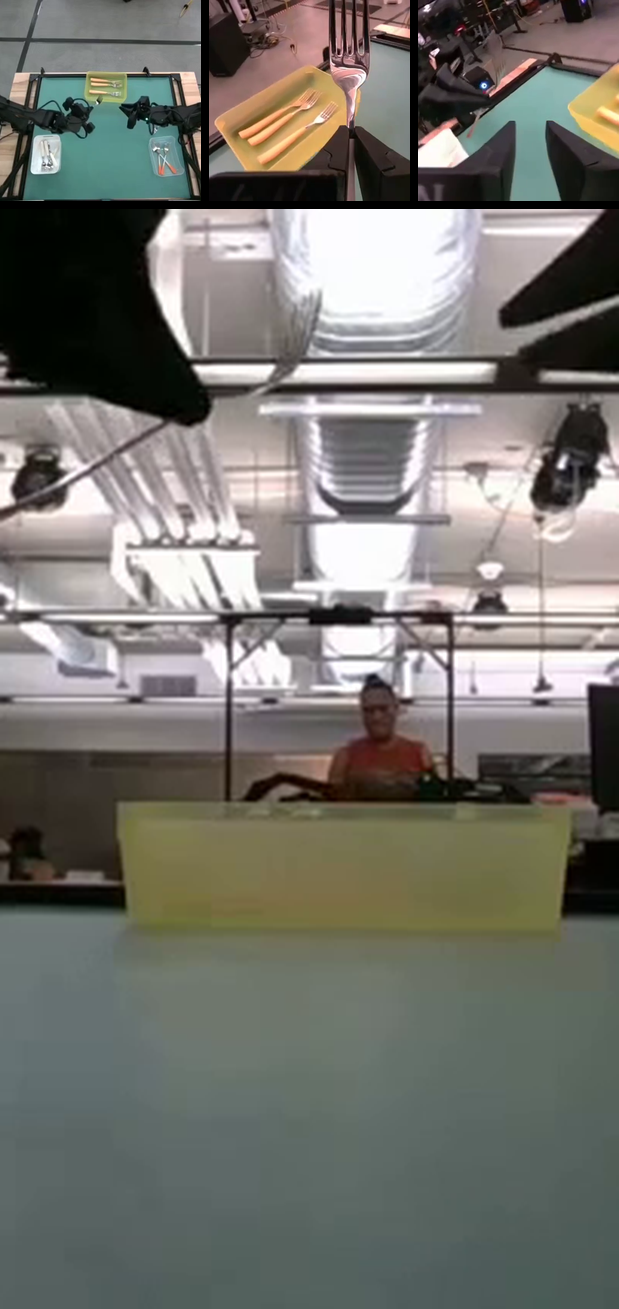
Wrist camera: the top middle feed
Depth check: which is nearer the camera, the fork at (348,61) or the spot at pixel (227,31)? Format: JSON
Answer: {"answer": "fork at (348,61)"}
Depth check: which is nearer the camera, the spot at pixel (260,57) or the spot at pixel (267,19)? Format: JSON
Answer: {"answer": "spot at pixel (260,57)"}
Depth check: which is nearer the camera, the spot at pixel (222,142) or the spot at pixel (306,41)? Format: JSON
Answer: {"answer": "spot at pixel (222,142)"}
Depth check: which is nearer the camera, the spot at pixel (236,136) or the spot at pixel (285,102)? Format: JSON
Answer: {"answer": "spot at pixel (236,136)"}
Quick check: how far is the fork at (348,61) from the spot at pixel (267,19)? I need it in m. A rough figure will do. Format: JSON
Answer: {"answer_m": 3.8}
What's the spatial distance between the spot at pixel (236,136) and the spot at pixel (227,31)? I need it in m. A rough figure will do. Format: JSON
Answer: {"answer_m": 2.3}
